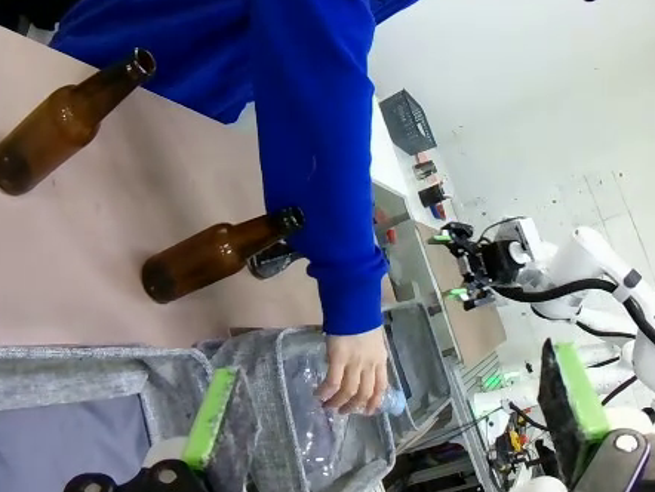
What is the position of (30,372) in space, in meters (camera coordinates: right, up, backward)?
(-0.241, -0.102, -0.381)

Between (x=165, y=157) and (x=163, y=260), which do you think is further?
(x=165, y=157)

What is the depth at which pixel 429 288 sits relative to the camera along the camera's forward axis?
6.752 feet

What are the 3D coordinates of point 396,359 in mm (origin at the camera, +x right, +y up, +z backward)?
(140, -236, -1092)

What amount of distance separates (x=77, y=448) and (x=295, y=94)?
38.3cm

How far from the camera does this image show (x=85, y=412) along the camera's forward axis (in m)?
0.424

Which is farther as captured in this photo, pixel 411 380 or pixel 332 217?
pixel 411 380

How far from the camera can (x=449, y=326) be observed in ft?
6.506

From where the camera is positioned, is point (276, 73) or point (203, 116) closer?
point (276, 73)

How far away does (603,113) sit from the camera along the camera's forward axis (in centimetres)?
319.5

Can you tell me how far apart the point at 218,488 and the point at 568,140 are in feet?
12.046

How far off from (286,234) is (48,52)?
350 mm

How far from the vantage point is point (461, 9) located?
2354 mm

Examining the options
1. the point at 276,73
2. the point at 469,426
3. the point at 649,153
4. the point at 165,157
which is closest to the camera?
the point at 276,73

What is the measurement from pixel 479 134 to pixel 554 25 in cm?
111.1

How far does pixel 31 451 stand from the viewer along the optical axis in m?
0.360

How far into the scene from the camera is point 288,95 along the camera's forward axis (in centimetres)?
51.9

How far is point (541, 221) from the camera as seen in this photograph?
337.8 centimetres

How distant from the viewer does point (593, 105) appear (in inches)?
127.07

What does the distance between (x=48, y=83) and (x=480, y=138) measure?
11.189 ft

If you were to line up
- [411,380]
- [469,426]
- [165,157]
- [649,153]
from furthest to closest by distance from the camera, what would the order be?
1. [649,153]
2. [469,426]
3. [411,380]
4. [165,157]

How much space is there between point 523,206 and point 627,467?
3.594 m

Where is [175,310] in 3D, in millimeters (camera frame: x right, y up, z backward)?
(-173, -73, -592)
